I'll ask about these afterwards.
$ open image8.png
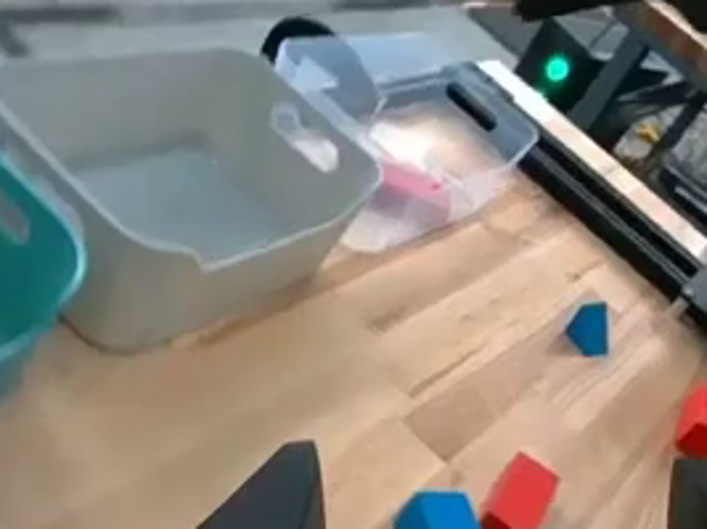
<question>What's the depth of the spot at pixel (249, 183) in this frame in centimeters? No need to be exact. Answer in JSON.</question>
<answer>{"answer_cm": 58}</answer>
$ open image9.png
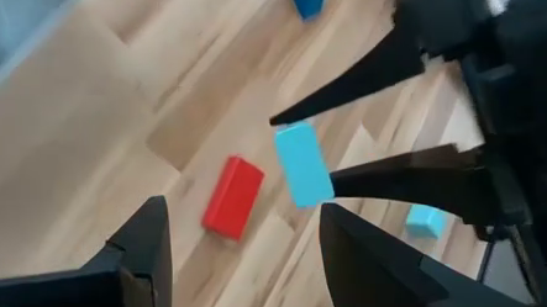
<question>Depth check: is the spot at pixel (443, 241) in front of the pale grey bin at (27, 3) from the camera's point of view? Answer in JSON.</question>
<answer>{"answer": false}</answer>
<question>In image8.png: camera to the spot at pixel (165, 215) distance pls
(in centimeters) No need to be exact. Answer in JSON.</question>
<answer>{"answer_cm": 54}</answer>
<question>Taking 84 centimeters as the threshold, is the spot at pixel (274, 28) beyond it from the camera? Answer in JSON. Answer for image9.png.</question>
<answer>{"answer": false}</answer>
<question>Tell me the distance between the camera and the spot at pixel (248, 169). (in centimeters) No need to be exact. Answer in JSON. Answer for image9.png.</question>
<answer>{"answer_cm": 32}</answer>
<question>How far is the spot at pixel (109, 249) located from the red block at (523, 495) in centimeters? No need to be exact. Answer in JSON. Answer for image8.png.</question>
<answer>{"answer_cm": 25}</answer>
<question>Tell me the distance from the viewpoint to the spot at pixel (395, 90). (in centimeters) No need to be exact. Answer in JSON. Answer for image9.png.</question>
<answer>{"answer_cm": 49}</answer>
